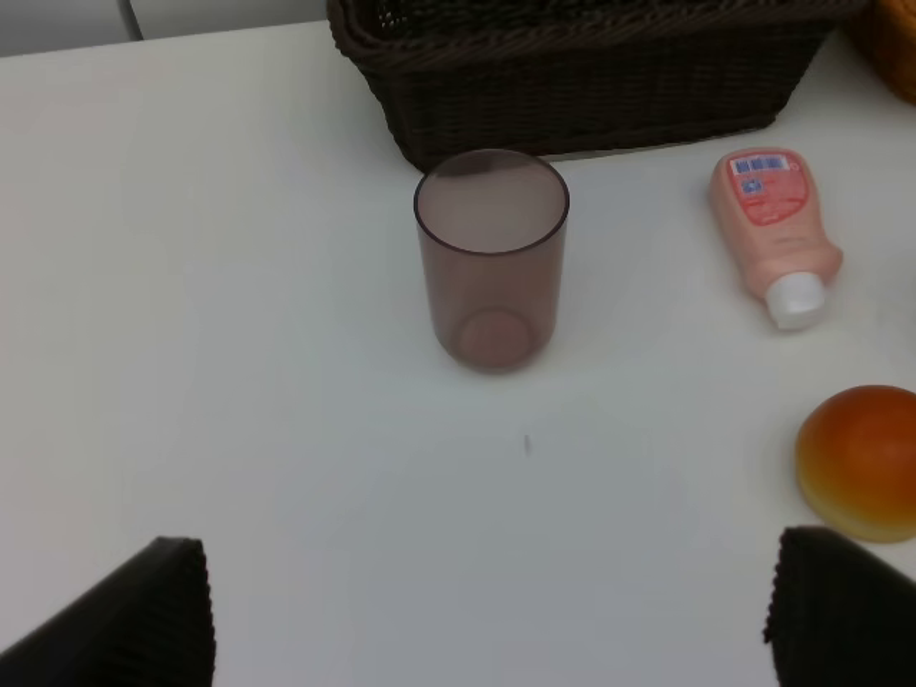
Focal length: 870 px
### From the wrist camera view, is the tube on the gripper's left side?
No

### from the fingertips, is the cup under 12 cm away
No

### how far ahead along the gripper direction is the tube
About 32.6 cm

